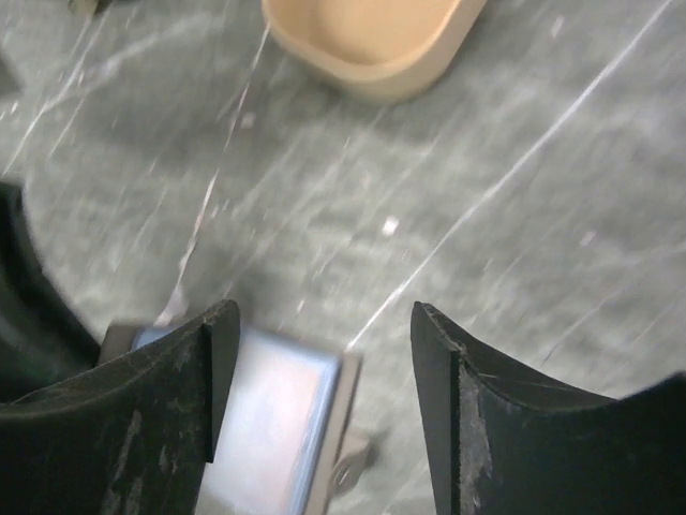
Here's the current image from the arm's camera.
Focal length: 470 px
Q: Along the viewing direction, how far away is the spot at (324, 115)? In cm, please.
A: 27.1 cm
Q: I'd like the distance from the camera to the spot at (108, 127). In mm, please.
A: 322 mm
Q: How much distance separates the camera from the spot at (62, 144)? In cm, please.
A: 33.4 cm
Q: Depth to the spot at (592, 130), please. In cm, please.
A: 22.6 cm
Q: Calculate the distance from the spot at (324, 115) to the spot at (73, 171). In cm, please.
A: 19.3 cm
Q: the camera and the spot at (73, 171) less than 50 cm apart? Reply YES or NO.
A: YES
